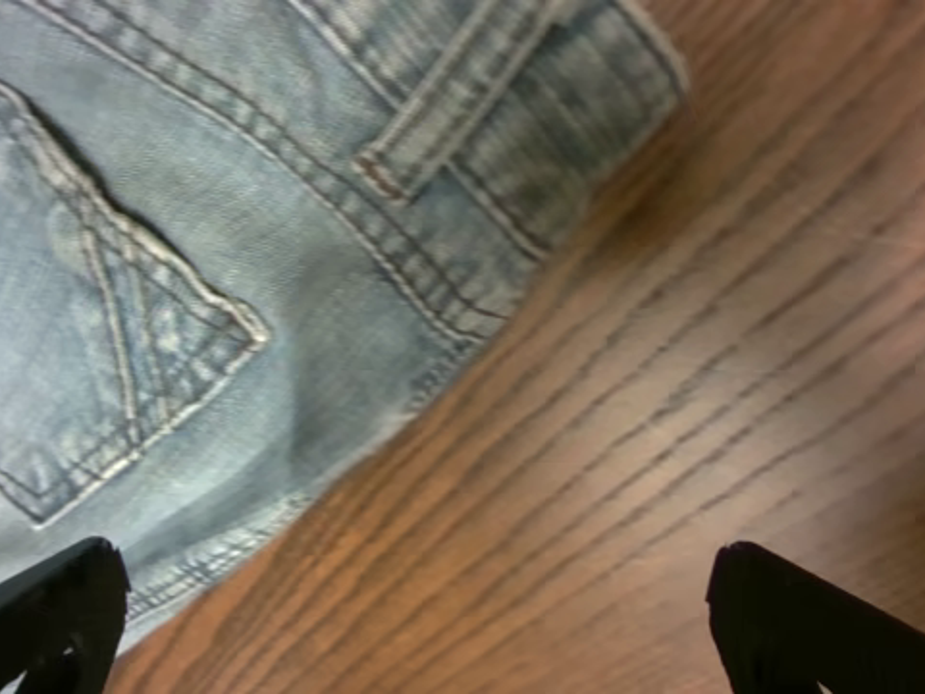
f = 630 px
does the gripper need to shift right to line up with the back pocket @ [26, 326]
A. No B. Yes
A. No
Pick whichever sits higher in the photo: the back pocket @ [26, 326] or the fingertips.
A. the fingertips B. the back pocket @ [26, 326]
B. the back pocket @ [26, 326]
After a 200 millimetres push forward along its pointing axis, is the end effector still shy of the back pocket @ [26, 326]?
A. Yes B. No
B. No
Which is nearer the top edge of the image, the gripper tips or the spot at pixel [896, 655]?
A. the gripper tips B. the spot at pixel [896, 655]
A. the gripper tips
